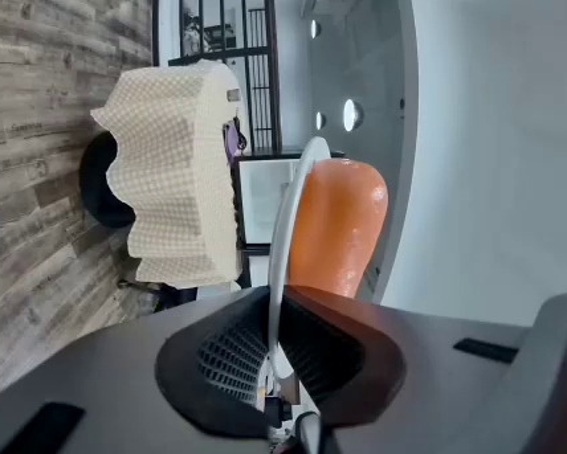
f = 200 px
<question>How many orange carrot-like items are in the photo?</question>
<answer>There is one orange carrot-like item.</answer>
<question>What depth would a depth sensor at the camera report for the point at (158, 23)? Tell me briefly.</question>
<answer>It's roughly 792 mm from the lens.</answer>
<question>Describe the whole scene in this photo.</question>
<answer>The view is turned sideways in an indoor room with wood-look flooring, pale walls and round ceiling lights. In the foreground, a dark gripper with ribbed fingers holds a white plate with an orange carrot-like item on it. Behind it is a table covered with a cream checked cloth, near black-framed panes.</answer>
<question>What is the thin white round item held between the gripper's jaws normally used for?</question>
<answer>Serving or holding food</answer>
